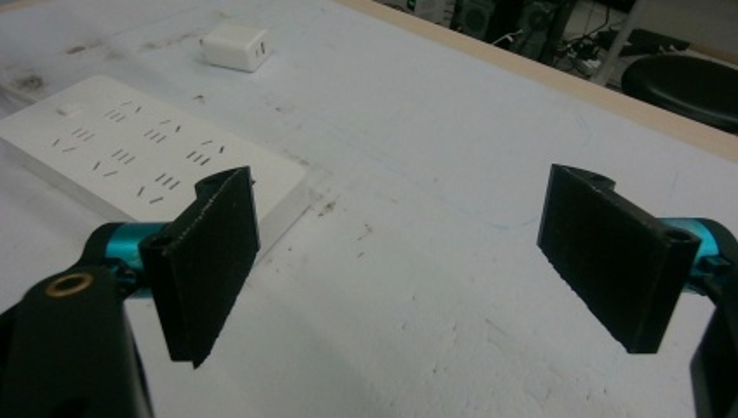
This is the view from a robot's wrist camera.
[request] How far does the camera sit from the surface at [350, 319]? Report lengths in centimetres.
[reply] The surface at [350, 319] sits about 21.0 cm away.
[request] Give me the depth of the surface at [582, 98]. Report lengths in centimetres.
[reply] Roughly 37.4 cm from the viewpoint.
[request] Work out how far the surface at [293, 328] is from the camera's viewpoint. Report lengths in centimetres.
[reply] 20.6 cm or so.
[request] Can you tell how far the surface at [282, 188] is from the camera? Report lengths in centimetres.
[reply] The surface at [282, 188] sits about 23.2 cm away.
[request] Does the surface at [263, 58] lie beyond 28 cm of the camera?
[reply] yes
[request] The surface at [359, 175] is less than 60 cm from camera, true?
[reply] yes
